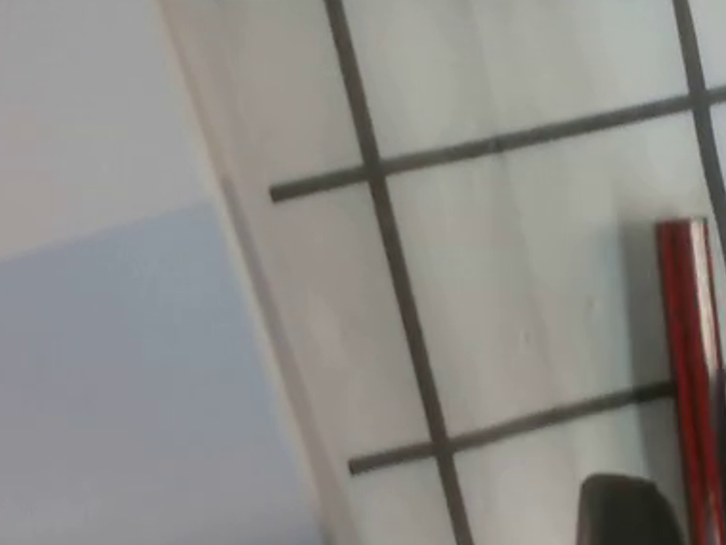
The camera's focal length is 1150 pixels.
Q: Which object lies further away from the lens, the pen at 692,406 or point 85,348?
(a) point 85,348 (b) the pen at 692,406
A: (b)
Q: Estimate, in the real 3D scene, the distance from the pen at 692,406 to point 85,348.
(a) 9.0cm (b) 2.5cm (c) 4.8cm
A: (a)
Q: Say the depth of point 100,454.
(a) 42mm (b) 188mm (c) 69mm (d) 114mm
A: (d)
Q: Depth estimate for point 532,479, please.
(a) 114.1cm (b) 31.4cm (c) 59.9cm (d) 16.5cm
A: (d)
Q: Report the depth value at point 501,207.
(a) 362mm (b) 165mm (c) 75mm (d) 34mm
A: (b)
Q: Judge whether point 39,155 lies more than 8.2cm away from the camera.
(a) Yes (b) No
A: (a)
